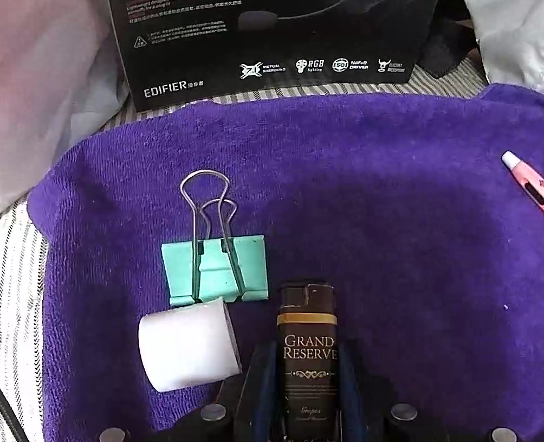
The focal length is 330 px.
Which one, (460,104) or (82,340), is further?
(460,104)

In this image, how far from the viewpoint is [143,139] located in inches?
5.82

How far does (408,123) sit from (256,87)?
4.19 inches

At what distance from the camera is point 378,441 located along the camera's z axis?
6.3 cm

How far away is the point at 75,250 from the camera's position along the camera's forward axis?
11.9 centimetres

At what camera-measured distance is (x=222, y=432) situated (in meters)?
0.07

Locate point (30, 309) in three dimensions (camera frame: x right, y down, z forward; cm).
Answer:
(-12.9, 4.1, 13.7)

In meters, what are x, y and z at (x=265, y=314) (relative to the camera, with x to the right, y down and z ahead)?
(-0.003, 0.037, 0.131)

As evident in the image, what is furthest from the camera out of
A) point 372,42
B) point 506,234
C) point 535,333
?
point 372,42

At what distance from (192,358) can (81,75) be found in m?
0.17

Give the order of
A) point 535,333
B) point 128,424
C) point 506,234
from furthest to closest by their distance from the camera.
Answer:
point 506,234
point 535,333
point 128,424

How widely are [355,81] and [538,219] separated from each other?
0.16 metres

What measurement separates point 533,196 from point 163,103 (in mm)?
254

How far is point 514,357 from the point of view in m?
0.12

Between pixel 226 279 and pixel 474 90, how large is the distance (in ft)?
0.91

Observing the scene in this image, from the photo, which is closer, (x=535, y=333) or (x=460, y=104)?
(x=535, y=333)

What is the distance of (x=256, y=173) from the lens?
0.17 metres

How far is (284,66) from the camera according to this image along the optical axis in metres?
0.21

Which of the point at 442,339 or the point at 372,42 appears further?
the point at 372,42

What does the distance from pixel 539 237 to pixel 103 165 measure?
246 mm

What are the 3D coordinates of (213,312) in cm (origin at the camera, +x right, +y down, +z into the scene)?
(-2.0, 3.1, 11.0)

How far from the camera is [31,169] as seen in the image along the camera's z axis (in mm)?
159

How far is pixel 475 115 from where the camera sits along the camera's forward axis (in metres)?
0.17
